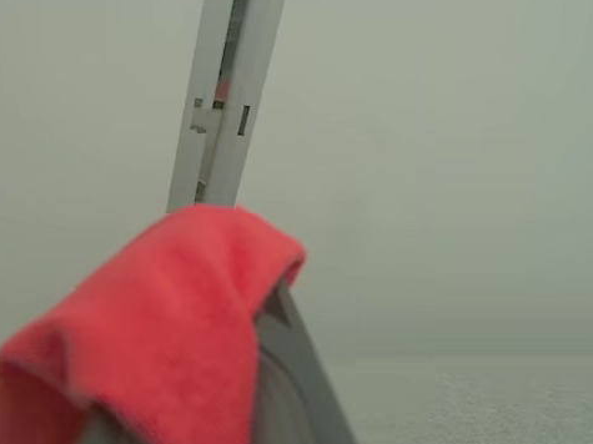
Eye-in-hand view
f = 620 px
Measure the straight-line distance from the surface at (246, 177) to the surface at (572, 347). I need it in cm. approx 66.7 centimetres
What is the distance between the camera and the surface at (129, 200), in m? Roughly 0.661 metres from the viewpoint.
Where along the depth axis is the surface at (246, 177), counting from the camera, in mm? Roughly 707 millimetres.
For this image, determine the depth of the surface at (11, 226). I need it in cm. The surface at (11, 226) sits about 61.6 centimetres away.
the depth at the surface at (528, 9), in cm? Looks like 75.5 centimetres.
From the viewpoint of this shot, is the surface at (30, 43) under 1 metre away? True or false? true
